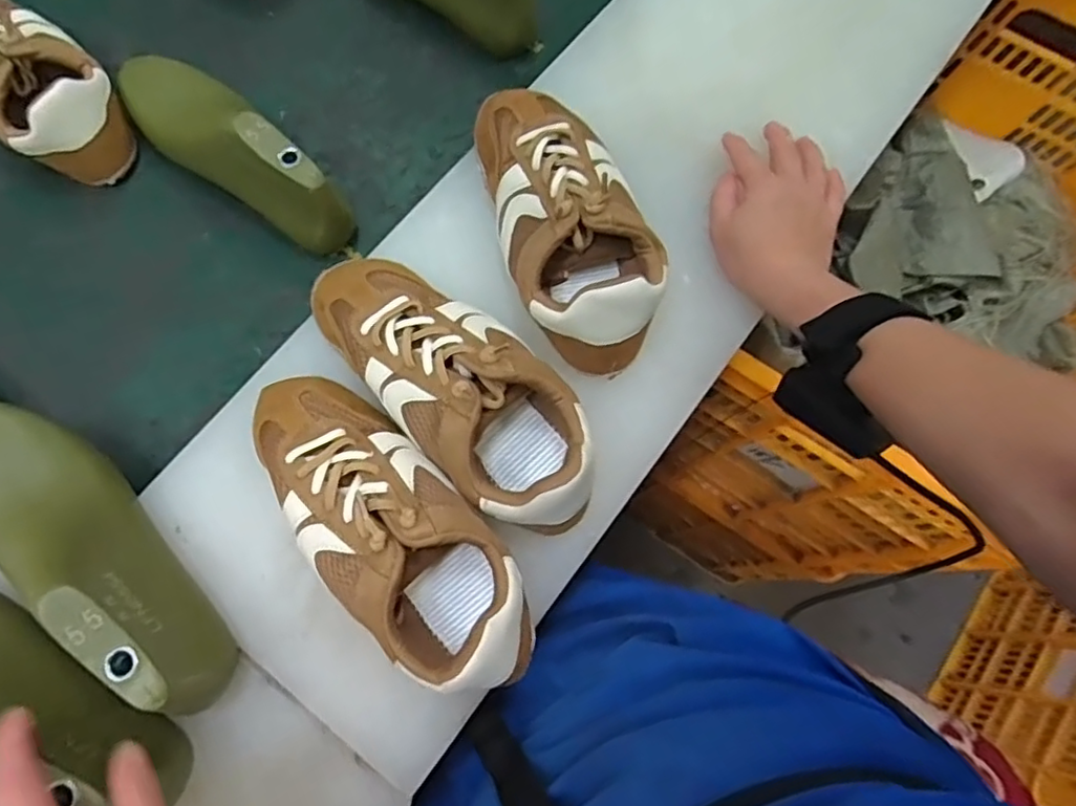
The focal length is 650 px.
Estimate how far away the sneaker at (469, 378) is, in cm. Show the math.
Opposite edges: (339, 263), (579, 518)
Real size across the view ≈ 21.6 cm
Apparent size = √((579 − 339)² + (518 − 263)²) = 350 px
Distance = focal length × real size / apparent size = 650 × 21.6 / 350 = 40.1 cm
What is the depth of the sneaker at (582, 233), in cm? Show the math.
Opposite edges: (489, 96), (638, 353)
Real size across the view ≈ 20.0 cm
Apparent size = √((638 − 489)² + (353 − 96)²) = 297 px
Distance = focal length × real size / apparent size = 650 × 20.0 / 297 = 43.8 cm
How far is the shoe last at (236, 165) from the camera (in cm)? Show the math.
Opposite edges: (118, 70), (356, 230)
Real size across the view ≈ 21.6 cm
Apparent size = √((356 − 118)² + (230 − 70)²) = 287 px
Distance = focal length × real size / apparent size = 650 × 21.6 / 287 = 48.9 cm
